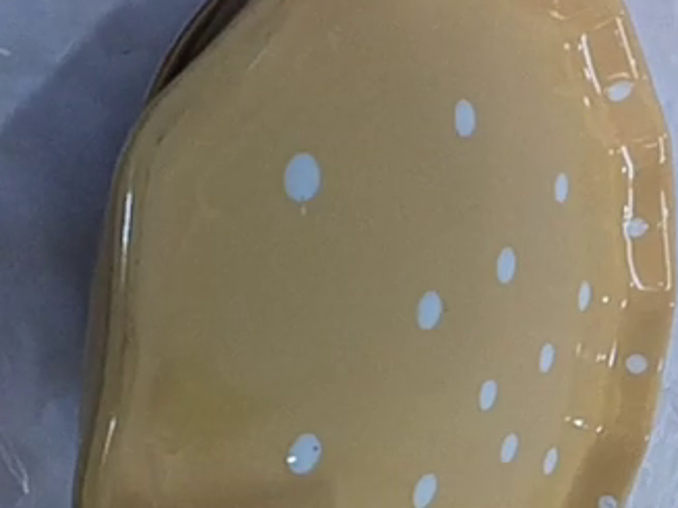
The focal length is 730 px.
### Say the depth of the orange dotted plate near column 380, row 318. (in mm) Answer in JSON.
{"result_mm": 142}

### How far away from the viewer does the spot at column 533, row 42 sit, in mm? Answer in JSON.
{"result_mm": 161}

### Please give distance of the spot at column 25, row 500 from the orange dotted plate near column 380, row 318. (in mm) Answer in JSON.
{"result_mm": 81}

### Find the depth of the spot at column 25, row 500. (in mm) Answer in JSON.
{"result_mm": 134}

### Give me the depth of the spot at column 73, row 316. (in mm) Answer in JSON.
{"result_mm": 138}

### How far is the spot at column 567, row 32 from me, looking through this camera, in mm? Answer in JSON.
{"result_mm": 166}

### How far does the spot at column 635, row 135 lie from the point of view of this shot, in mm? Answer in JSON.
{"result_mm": 196}

